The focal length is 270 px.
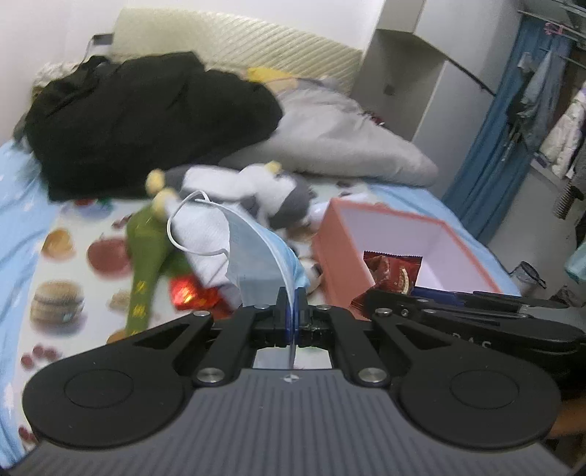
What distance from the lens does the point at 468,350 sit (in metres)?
0.062

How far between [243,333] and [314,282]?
1.133 ft

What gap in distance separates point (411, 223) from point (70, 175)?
737mm

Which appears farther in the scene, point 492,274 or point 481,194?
point 481,194

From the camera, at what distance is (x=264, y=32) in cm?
149.2

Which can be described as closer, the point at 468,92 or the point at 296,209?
the point at 296,209

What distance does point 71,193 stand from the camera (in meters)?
0.436

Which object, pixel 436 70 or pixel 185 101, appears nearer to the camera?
pixel 185 101

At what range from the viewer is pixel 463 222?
2.087m

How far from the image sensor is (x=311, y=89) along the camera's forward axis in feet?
4.415

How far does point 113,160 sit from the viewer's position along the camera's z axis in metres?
0.454

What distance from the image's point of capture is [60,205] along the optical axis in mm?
414

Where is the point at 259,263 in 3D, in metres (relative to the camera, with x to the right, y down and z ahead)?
(-0.021, 0.021, 0.174)

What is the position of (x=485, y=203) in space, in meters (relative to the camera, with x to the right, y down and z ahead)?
(1.633, -0.226, 1.905)

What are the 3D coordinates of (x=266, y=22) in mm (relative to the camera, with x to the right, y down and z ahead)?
(-179, -1401, 1451)

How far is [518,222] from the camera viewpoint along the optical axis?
1.724 metres

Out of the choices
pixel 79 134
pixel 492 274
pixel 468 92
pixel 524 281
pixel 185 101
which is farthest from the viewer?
pixel 468 92

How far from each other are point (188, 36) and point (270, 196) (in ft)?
5.351

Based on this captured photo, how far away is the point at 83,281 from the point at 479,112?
2.608m

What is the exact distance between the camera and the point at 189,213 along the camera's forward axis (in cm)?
36.4

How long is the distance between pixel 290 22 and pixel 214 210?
6.048 feet

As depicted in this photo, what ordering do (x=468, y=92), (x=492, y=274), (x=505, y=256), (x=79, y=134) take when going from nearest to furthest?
(x=79, y=134) → (x=492, y=274) → (x=468, y=92) → (x=505, y=256)

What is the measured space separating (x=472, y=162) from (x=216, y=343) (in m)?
2.612
